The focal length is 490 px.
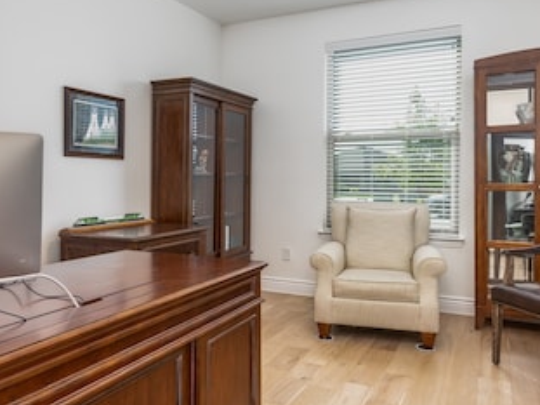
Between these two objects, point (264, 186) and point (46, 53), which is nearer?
point (46, 53)

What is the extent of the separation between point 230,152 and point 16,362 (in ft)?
12.0

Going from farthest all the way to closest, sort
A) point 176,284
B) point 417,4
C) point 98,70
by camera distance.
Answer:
1. point 417,4
2. point 98,70
3. point 176,284

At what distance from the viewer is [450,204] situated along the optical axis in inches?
168

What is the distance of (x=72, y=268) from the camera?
187 cm

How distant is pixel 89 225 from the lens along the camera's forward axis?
3.31 m

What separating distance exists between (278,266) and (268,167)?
39.1 inches

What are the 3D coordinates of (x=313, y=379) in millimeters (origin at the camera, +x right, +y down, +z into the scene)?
(242, 1009, 2869)

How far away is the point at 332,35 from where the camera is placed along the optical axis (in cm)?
456

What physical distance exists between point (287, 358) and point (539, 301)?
1495 mm

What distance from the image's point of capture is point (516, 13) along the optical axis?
12.8 ft

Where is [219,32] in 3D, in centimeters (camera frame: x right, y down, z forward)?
(-54, -179, 502)

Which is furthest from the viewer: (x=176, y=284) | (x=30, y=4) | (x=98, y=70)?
(x=98, y=70)

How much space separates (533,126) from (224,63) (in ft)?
9.68

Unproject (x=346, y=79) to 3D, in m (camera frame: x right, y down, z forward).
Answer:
(0.71, -1.17, 4.60)

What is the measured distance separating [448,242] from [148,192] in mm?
2573

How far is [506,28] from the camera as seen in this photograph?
12.9 ft

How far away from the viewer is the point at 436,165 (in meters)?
4.31

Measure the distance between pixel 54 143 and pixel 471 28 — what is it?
337cm

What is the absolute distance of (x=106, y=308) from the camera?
4.34ft

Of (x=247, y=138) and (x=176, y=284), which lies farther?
(x=247, y=138)

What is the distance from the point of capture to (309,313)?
421 cm

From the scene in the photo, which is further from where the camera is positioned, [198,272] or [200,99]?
[200,99]
